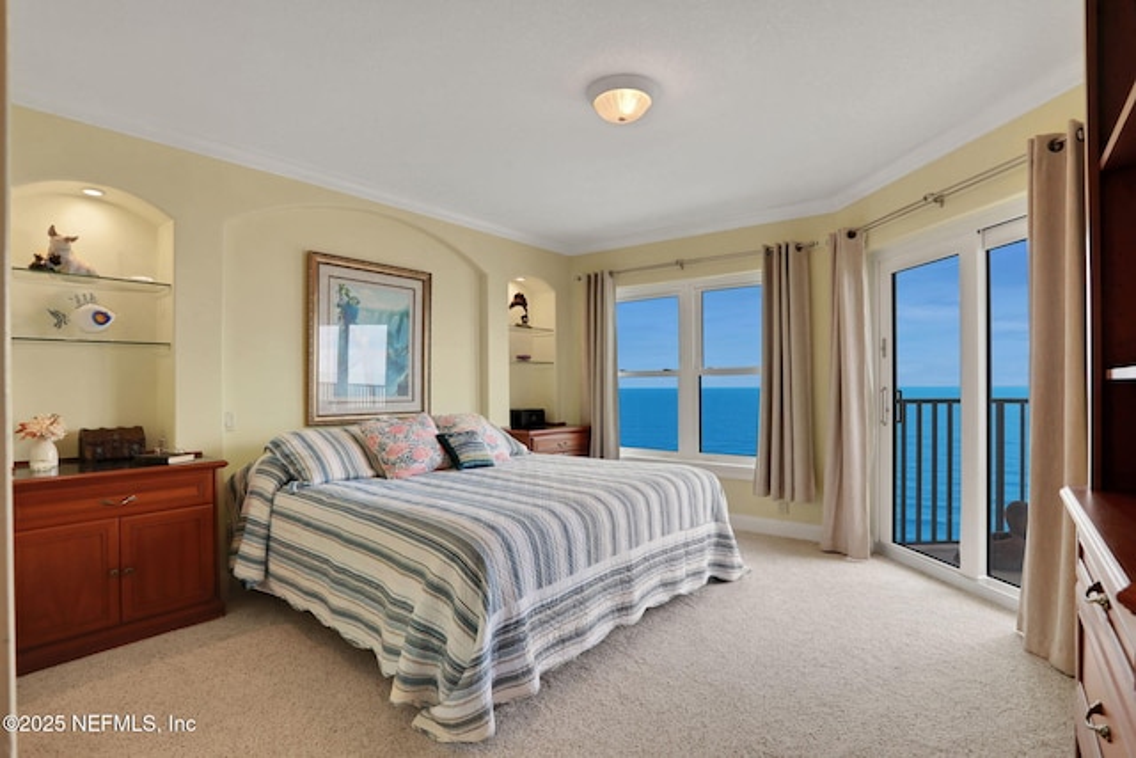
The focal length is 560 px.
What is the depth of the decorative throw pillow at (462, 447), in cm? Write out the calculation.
Opposite edges: (437, 434), (494, 464)
Physical size: about 41.8 cm
Size in pixels = sqrt((494 - 437)^2 + (464 - 434)^2) = 64 px
Distance = focal length * physical size / size in pixels = 560 * 41.8 / 64 = 365.8 cm
